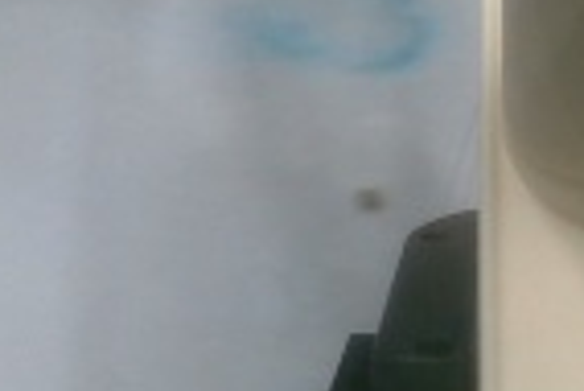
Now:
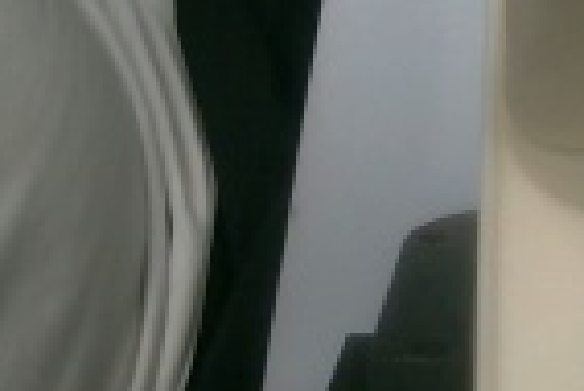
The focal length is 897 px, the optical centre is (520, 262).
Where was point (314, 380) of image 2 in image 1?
out of view
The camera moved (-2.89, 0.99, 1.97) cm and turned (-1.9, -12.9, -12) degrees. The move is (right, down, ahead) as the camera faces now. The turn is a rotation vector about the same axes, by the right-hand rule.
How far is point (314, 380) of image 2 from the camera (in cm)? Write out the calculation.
Match in image 1: out of view, so can't triangulate
Depth by eye ≈ 17.5 cm
